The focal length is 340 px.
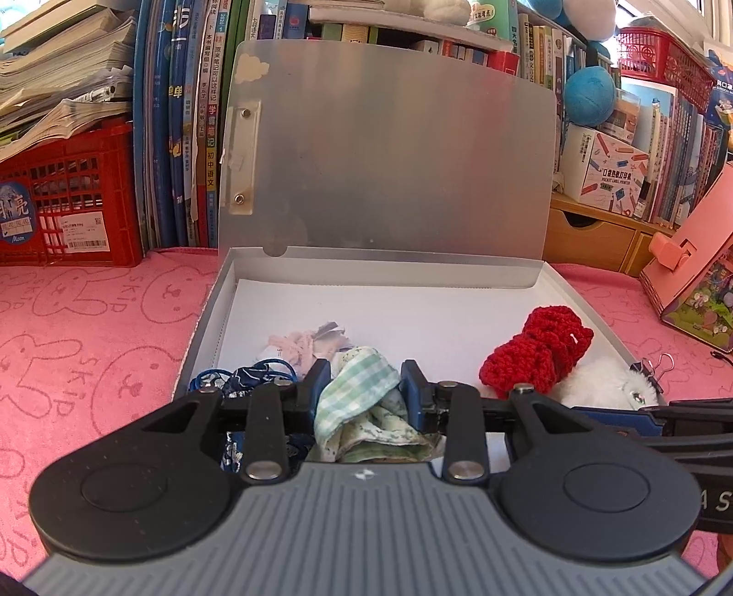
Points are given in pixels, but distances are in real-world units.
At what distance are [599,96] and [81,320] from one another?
554 millimetres

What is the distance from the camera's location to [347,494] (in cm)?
5.0

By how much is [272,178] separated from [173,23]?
0.178 m

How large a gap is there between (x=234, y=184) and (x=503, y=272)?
0.255m

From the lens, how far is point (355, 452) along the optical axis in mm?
101

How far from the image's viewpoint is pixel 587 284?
0.369m

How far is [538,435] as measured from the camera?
6.7cm

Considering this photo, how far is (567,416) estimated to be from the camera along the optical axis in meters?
0.075

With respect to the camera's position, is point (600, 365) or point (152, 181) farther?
point (152, 181)

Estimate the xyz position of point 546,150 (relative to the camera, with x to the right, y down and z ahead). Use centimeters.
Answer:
(18.3, -13.9, 29.2)

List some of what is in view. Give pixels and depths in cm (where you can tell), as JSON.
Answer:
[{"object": "green checked cloth scrunchie", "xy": [358, 390], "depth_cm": 11.2}, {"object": "open grey file box", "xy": [204, 320], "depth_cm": 18.8}, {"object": "red crochet bow", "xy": [536, 353], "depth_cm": 18.2}, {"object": "pink toy house", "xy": [692, 284]}, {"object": "blue scrunchie", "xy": [248, 381]}, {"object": "pale pink hair tie", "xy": [298, 344]}]

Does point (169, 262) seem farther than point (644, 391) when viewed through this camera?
Yes

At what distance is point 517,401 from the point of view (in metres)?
0.089

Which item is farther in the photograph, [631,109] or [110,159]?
[631,109]

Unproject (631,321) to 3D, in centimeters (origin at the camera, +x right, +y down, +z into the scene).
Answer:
(31.0, 3.9, 31.1)

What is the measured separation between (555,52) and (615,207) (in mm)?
216

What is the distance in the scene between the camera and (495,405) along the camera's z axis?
0.096 metres

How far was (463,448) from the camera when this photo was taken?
0.220ft
